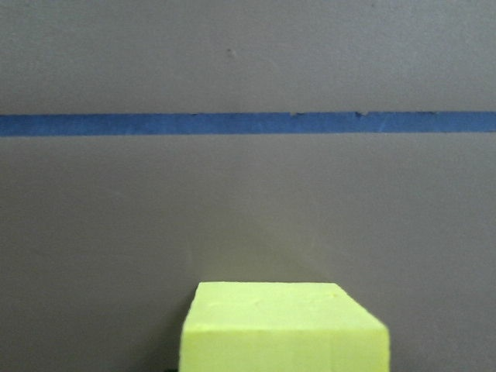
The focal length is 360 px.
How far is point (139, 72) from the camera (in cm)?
16.5
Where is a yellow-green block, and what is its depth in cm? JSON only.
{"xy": [243, 327], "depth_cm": 10.5}
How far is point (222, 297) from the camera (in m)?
0.137
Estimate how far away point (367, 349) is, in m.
0.103
